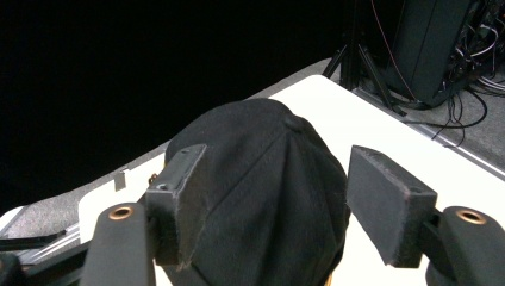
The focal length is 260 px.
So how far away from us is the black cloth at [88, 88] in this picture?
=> Approx. 956 millimeters.
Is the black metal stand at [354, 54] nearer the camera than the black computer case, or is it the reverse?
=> The black computer case.
